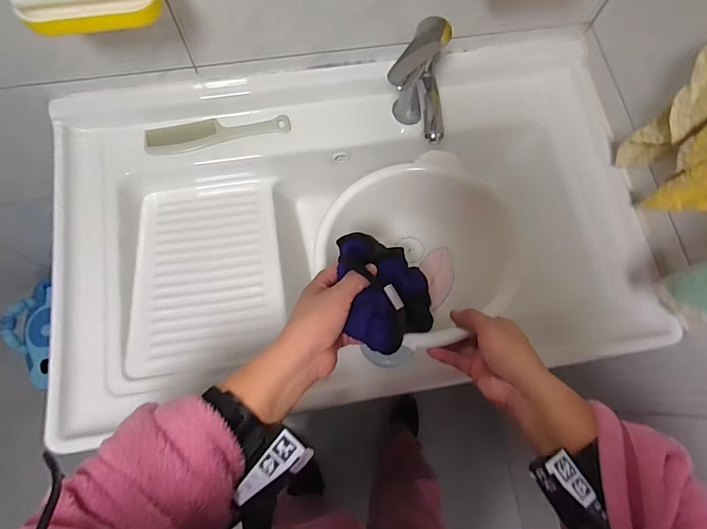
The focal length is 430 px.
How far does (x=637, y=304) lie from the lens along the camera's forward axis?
1.988ft

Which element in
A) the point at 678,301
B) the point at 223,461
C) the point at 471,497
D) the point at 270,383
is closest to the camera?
the point at 223,461

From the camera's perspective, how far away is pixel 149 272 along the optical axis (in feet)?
2.088

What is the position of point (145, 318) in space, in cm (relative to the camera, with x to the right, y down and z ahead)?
(-29.2, 7.6, 60.6)

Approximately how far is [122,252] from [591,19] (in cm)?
78.2

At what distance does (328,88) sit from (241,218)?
0.812 ft

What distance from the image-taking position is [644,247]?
615 mm

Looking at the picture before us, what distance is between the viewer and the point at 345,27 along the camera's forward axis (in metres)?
0.617

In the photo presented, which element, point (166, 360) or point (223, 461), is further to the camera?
point (166, 360)

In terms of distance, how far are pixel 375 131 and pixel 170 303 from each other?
429 mm

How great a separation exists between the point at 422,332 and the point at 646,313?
342 mm

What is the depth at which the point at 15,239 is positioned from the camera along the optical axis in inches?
40.54

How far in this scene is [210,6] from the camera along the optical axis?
0.524 meters

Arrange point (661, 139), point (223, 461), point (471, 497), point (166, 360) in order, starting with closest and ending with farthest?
point (223, 461) → point (661, 139) → point (166, 360) → point (471, 497)

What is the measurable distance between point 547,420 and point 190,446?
0.299 metres

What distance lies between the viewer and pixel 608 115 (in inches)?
26.39

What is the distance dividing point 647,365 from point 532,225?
0.266 metres

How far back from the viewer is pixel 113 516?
282 millimetres

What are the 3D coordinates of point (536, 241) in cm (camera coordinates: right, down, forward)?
(29.4, -3.7, 69.4)

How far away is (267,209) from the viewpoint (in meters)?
0.697

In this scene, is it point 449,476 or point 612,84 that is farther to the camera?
point 449,476

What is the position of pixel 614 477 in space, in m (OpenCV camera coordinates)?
(0.200, 0.163, 0.330)

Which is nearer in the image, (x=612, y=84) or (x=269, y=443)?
(x=269, y=443)
